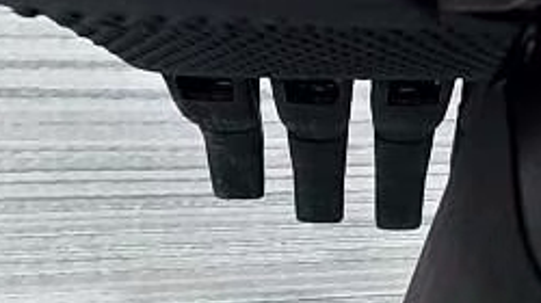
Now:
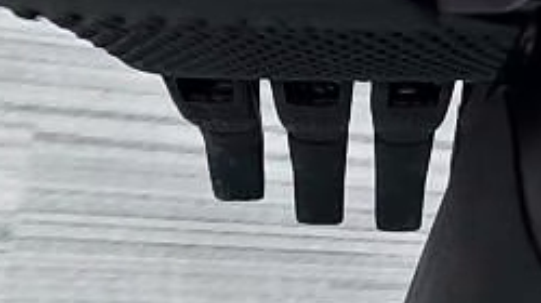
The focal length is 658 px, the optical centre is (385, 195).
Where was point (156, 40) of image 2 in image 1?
on the gripper
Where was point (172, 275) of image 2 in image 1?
[153, 227]
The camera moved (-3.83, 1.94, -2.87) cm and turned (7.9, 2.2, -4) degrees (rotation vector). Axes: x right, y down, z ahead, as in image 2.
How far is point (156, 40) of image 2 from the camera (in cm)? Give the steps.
Match in image 1: it moves with the camera, so can't triangulate
Depth by eye ≈ 8.2 cm
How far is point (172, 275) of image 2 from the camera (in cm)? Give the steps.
Match in image 1: (153, 227)
Lens distortion: small
With the camera's turn undone = (153, 227) rotated by (-7.9, -2.2, 4) degrees = (116, 302)
Parallax in x = 116 - 172 = -56 px
Pixels from centre = 116 - 385 = -269 px
Depth = (focal length * move right - pixels from centre * move ahead) / parallax = (658 * (-3.83) - (-269) * (-2.87)) / (-56) = (-2520.14 - 772.03) / (-56) = -3292.17 / (-56) = 58.8 cm
